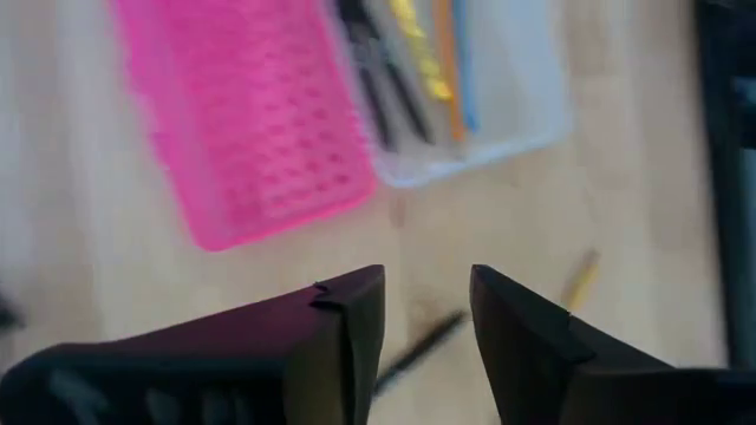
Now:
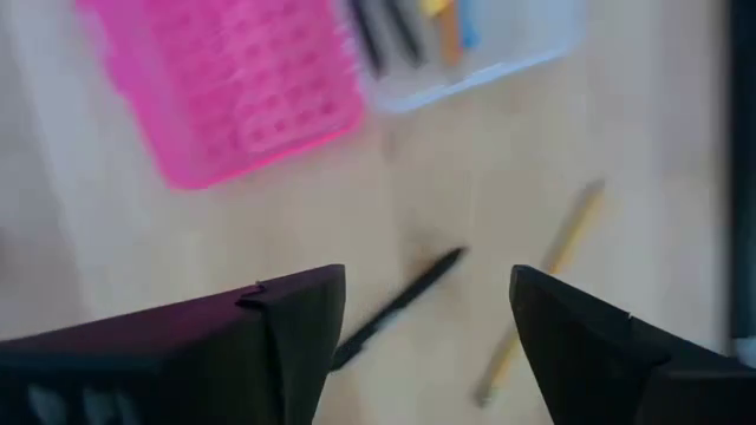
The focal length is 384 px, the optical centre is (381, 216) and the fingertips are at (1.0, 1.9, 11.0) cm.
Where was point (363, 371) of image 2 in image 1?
[373, 423]
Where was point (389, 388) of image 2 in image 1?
out of view
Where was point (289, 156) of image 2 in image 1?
[307, 221]
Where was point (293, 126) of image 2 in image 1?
[311, 196]
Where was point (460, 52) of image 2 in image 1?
[464, 133]
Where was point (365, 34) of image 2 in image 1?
[378, 117]
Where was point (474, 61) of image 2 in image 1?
[477, 141]
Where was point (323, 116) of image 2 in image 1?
[338, 186]
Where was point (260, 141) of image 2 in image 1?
[280, 207]
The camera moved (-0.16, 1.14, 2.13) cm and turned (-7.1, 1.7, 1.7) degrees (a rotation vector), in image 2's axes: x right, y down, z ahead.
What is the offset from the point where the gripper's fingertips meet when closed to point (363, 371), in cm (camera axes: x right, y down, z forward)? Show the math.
Same point in image 1: (373, 423)
Lens distortion: small
Corrected for the turn = (373, 423) rotated by (7.1, -1.7, -1.7) degrees = (367, 366)
Disparity in y = 366 - 371 = -5 px, too small to triangulate
Estimated depth ≈ 28.3 cm
Right of the camera = (x - centre x) · depth / focal length = (363 - 381) · 28.3 / 384 = -1.3 cm
Down from the camera = (y - centre y) · depth / focal length = (371 - 216) · 28.3 / 384 = 11.4 cm
Offset = (right, down, depth) - fingertips = (-1.3, 11.4, 28.3) - (1.0, 1.9, 11.0) = (-2.3, 9.5, 17.3) cm
Between the fingers? no
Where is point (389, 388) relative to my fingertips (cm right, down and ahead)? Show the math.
Same point in image 1: out of view, so can't triangulate
Estimated depth ≈ 28.6 cm
Right of the camera = (x - centre x) · depth / focal length = (389 - 381) · 28.6 / 384 = 0.6 cm
Down from the camera = (y - centre y) · depth / focal length = (388 - 216) · 28.6 / 384 = 12.8 cm
Offset = (right, down, depth) - fingertips = (0.6, 12.8, 28.6) - (1.0, 1.9, 11.0) = (-0.4, 10.9, 17.6) cm
Between the fingers? no
